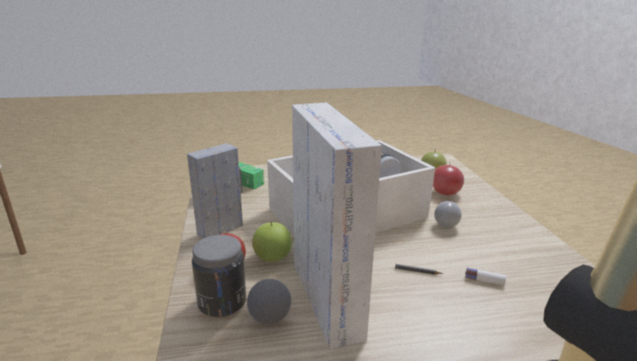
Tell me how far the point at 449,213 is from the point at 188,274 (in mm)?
523

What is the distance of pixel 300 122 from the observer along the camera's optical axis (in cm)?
61.6

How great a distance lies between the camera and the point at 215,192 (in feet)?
2.728

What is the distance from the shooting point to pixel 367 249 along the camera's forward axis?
1.797 ft

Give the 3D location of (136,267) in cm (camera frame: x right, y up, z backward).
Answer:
(-82.5, -39.3, -192.8)

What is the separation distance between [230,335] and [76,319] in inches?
51.71

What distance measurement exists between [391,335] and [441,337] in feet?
0.237

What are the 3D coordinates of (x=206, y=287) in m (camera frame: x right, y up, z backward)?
(-0.164, -0.158, -0.628)

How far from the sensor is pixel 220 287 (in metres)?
0.628

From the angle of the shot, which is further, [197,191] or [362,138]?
[197,191]

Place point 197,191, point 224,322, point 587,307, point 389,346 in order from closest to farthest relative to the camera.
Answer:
point 587,307
point 389,346
point 224,322
point 197,191

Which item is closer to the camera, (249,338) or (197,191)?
(249,338)

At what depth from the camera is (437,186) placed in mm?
1031

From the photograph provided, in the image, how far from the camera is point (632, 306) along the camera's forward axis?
41.1 centimetres

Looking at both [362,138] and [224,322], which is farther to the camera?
[224,322]

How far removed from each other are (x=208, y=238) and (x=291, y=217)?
0.236 m

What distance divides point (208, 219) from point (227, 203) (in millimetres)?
50

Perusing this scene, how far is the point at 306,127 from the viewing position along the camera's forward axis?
1.924 ft

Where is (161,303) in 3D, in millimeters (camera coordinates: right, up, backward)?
(-632, -493, -1710)

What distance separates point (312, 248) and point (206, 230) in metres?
0.302

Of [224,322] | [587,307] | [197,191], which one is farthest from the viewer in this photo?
[197,191]

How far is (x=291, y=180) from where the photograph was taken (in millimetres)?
833

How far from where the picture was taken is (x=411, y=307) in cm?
68.0
